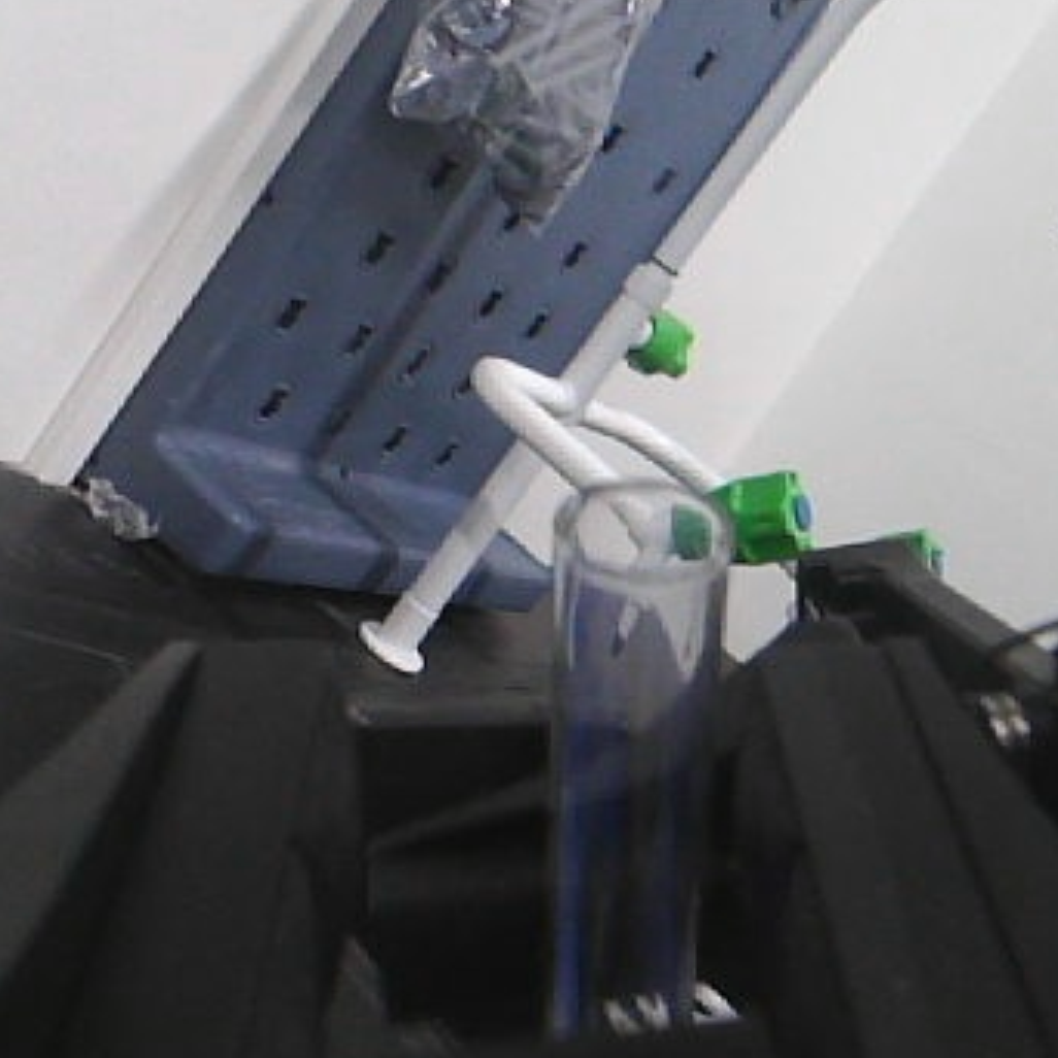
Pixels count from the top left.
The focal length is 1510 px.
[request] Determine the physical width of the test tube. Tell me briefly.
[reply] The test tube: about 13 mm.
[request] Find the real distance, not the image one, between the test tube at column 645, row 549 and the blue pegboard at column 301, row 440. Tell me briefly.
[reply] Somewhere around 817 mm.
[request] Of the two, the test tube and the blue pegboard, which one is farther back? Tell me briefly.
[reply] Probably the blue pegboard.
